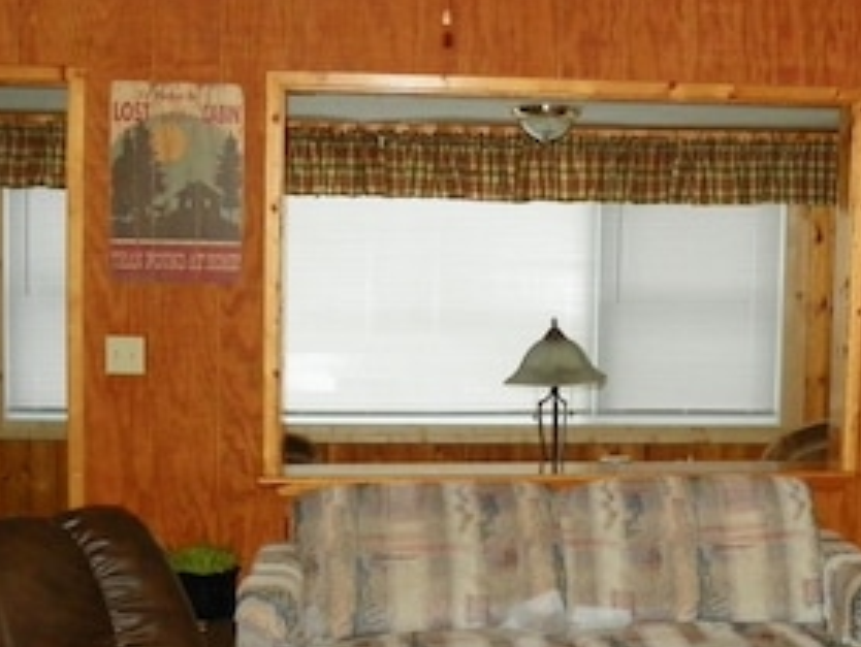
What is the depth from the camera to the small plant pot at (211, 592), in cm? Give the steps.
Opposite edges: (176, 572), (240, 572)
Actual span across the line of sight ≈ 18.6 cm
Apparent span = 240 − 176 = 64 px
Focal length ≈ 1520 px
Distance from the camera = focal length × actual span ÷ apparent span = 1520 × 18.6 ÷ 64 = 441.8 cm
